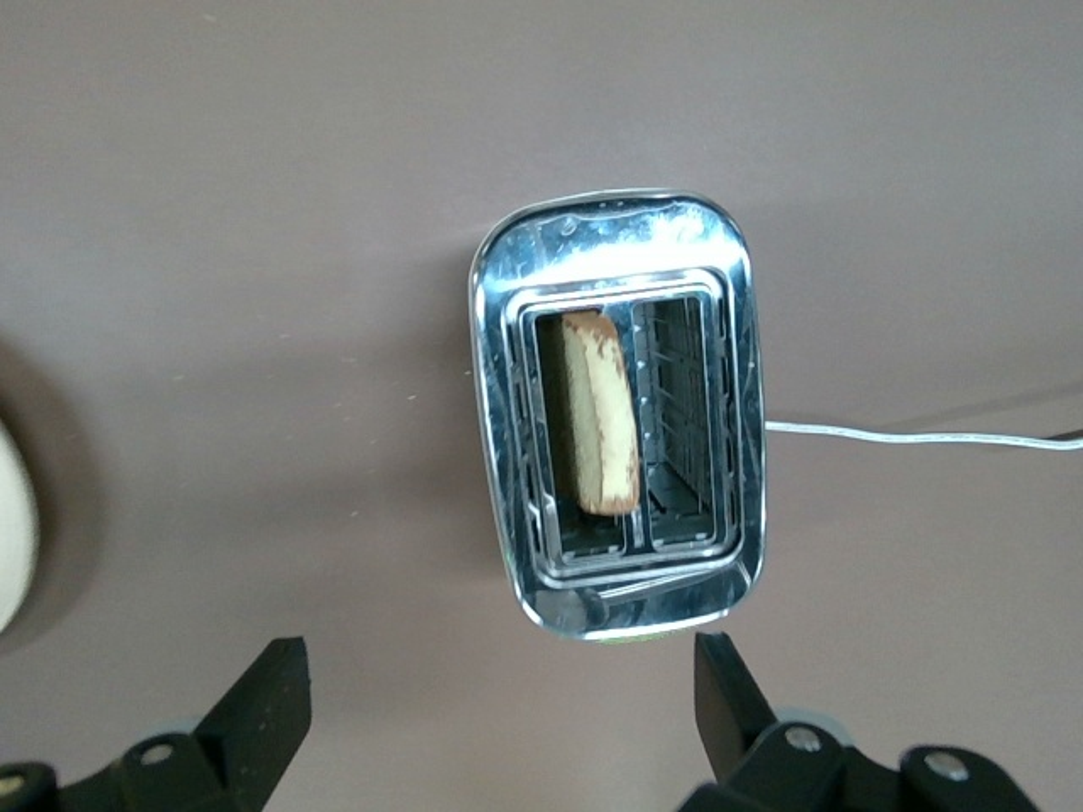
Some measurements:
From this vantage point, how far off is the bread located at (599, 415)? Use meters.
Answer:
0.314 meters.
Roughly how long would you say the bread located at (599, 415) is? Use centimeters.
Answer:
10.3 centimeters.
